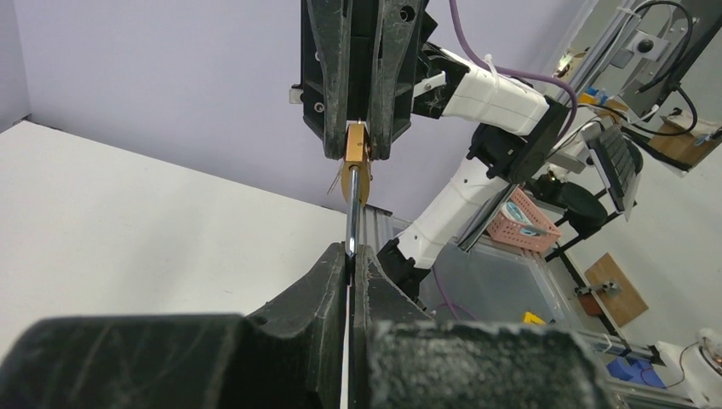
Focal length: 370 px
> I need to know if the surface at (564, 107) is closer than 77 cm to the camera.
Yep.
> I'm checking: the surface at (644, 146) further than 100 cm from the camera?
Yep.
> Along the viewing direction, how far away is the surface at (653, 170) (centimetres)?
239.4 cm.
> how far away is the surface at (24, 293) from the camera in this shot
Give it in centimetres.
48.7 cm.
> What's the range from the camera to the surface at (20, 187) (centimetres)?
60.9 cm.
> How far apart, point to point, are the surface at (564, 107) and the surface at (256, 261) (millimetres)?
550 mm.
